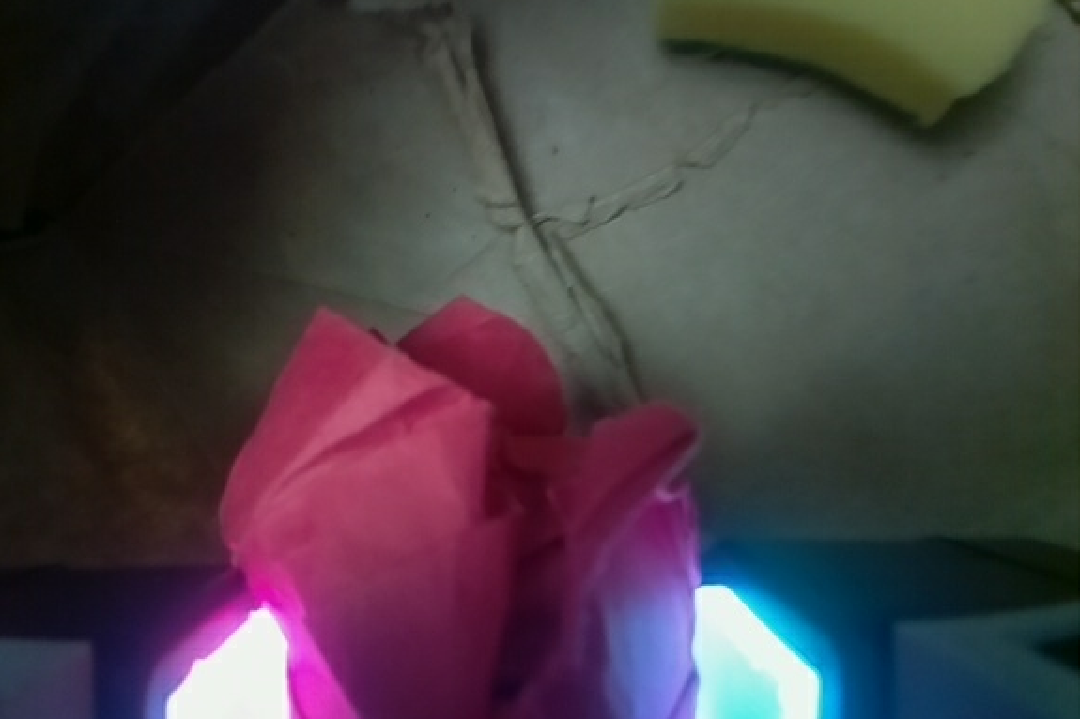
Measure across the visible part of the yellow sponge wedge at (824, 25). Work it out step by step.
Real span ≈ 6.2 cm
Edge pixels: (658, 25), (1035, 25)
Span in pixels = 1035 - 658 = 377 px
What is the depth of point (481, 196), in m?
0.129
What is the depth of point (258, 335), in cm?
14.7
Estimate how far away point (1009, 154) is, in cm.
10.9
